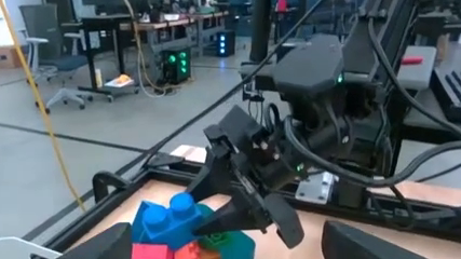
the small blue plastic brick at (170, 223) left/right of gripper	left
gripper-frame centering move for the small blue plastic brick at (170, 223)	left by 3.6 centimetres, down by 13.1 centimetres
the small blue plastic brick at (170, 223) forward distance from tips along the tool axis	24.9 centimetres
